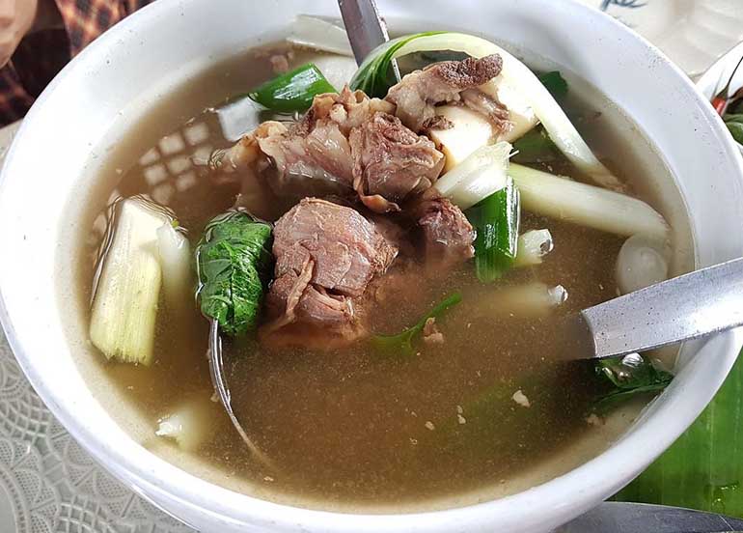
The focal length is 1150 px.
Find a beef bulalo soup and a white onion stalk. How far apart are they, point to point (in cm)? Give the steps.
Beef bulalo soup: at (373, 274), depth: about 41.3 cm
White onion stalk: at (525, 90), depth: about 44.9 cm
Difference across the image: about 9.3 cm
Depth difference = 44.9 - 41.3 = 3.6 cm
Total distance = sqrt(difference across the image^2 + depth difference^2) = sqrt(9.3^2 + 3.6^2) = 10.0 cm
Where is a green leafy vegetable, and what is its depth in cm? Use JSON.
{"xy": [233, 270], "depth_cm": 39.8}
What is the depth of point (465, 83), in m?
0.42
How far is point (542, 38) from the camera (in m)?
0.47
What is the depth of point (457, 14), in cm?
48.5
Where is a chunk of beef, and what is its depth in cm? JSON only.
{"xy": [323, 273], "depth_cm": 40.4}
